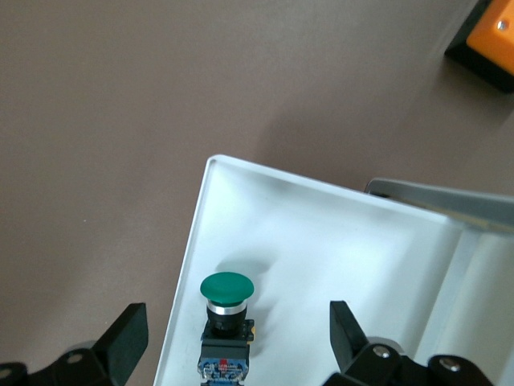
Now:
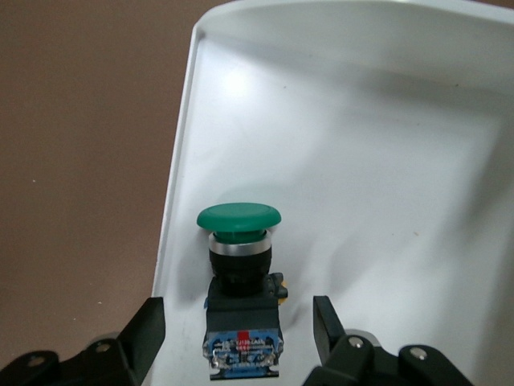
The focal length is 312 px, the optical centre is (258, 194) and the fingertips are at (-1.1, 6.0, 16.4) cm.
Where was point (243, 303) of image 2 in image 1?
[224, 342]
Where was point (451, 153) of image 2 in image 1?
[377, 250]
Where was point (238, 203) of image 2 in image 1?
[229, 274]
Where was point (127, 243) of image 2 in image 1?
[150, 272]
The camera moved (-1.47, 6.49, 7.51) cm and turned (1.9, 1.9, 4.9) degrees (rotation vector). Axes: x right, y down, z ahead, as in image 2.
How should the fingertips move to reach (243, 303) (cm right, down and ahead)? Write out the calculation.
Same point in image 1: (224, 342)
Lens distortion: small
Corrected for the turn = (224, 342) rotated by (-1.9, -1.9, -4.9) degrees = (226, 358)
Shift in y = 358 − 303 = 55 px
Pixels from centre = 358 − 194 = 164 px
Depth = (focal length × move down − pixels from centre × move ahead) ÷ shift = (312 × 6.49 − 164 × 7.51) ÷ 55 = (2024.88 − 1231.64) ÷ 55 = 793.24 ÷ 55 = 14.4 cm
Right of the camera = (x − centre x) × depth ÷ focal length = (243 − 258) × 14.4 ÷ 312 = -0.7 cm
Down from the camera = (y − centre y) × depth ÷ focal length = (303 − 194) × 14.4 ÷ 312 = 5.0 cm
From the fingertips = (right, down, depth) − fingertips = (-0.7, 5.0, 14.4) − (-1.1, 6.0, 16.4) = (0.4, -1.0, -2.0) cm
Would the fingertips close on that exact spot? maybe
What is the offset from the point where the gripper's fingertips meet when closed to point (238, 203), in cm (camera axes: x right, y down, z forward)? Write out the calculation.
Same point in image 1: (229, 274)
Lens distortion: small
Corrected for the turn = (229, 274) rotated by (-1.9, -1.9, -4.9) degrees = (226, 288)
Shift in y = 288 − 203 = 85 px
Pixels from centre = 288 − 194 = 94 px
Depth = (focal length × move down − pixels from centre × move ahead) ÷ shift = (312 × 6.49 − 94 × 7.51) ÷ 85 = (2024.88 − 705.94) ÷ 85 = 1318.94 ÷ 85 = 15.5 cm
Right of the camera = (x − centre x) × depth ÷ focal length = (238 − 258) × 15.5 ÷ 312 = -1.0 cm
Down from the camera = (y − centre y) × depth ÷ focal length = (203 − 194) × 15.5 ÷ 312 = 0.4 cm
From the fingertips = (right, down, depth) − fingertips = (-1.0, 0.4, 15.5) − (-1.1, 6.0, 16.4) = (0.1, -5.6, -0.9) cm
Would the fingertips close on that exact spot? no
